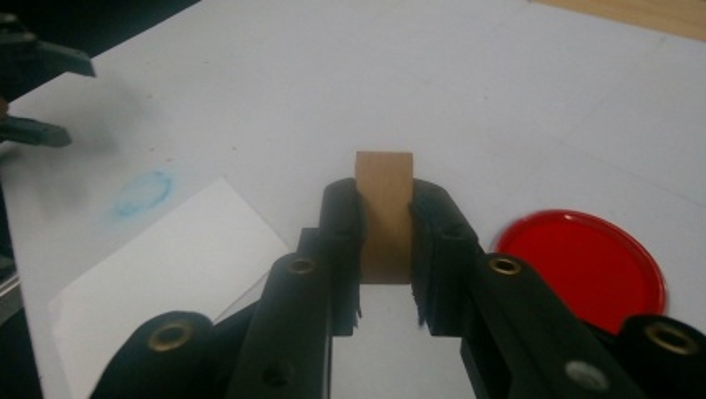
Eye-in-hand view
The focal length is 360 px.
The point at 541,19 is how far from the camera, in centimetres? Tell me briefly.
It's 33.4 cm away.
Determine the distance from the point at 208,331 to the point at 503,235. (Unit: centimetres) Tell me briefly.
It's about 17.5 cm.
Depth reading at the point at 628,143, in centimetres? Tell me briefly.
Roughly 23.6 cm from the viewpoint.
depth from camera for the point at 149,303
(Unit: centimetres) Tell me briefly.
About 23.3 cm from the camera.
Which is closest to the camera between the point at 503,235 and the point at 208,331? Tell me briefly.
The point at 208,331 is closer to the camera.
